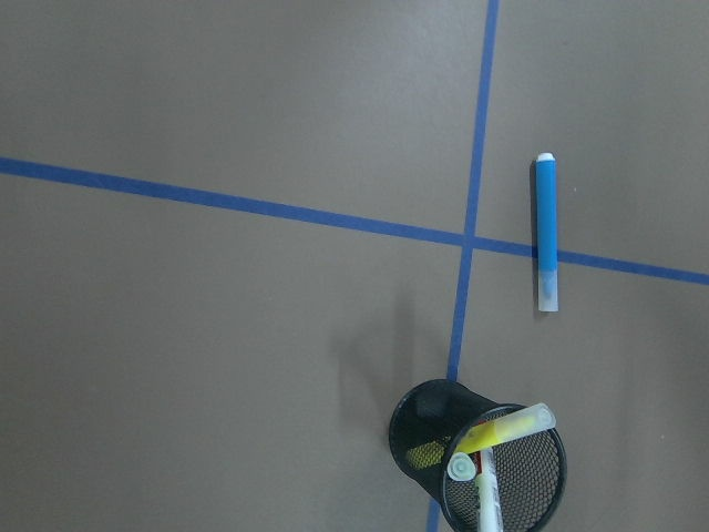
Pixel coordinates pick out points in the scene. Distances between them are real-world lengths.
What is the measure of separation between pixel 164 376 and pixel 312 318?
11.0 centimetres

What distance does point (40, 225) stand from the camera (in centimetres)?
33.1

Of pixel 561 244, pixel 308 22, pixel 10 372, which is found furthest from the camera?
pixel 561 244

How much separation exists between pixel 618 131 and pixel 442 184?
185 mm

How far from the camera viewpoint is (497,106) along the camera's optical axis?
1.405ft

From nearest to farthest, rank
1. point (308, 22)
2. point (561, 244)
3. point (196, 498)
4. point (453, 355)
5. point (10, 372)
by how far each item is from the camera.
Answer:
1. point (10, 372)
2. point (196, 498)
3. point (308, 22)
4. point (453, 355)
5. point (561, 244)

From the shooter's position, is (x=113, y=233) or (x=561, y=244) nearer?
(x=113, y=233)

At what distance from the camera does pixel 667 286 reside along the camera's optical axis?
480 mm

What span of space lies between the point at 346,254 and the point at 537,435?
18.3cm

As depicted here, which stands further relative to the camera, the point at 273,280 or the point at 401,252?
the point at 401,252

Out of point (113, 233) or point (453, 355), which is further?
point (453, 355)

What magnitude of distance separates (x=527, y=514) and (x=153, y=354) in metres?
0.272

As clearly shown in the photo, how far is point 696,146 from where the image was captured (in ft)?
1.611

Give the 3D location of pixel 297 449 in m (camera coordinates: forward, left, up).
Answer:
(0.377, 0.042, -0.133)

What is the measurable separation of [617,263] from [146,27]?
427mm

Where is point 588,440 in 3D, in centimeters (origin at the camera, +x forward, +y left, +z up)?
(45.2, -20.6, -15.2)

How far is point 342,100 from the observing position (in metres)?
0.389

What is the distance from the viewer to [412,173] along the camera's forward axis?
40.5 centimetres

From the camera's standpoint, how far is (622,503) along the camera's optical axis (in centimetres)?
46.3

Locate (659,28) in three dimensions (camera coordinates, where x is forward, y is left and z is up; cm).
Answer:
(47.8, -28.5, 22.5)

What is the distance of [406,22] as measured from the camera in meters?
0.405

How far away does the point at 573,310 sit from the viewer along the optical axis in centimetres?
44.9

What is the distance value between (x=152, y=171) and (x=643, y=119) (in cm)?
42.7
